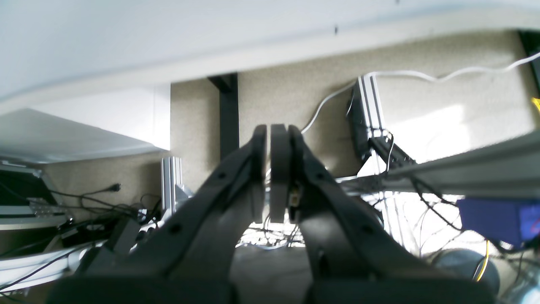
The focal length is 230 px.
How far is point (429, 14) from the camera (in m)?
0.12
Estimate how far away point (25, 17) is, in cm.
19.8
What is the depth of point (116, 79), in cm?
17.2
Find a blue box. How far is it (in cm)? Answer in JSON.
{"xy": [498, 220], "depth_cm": 24.1}
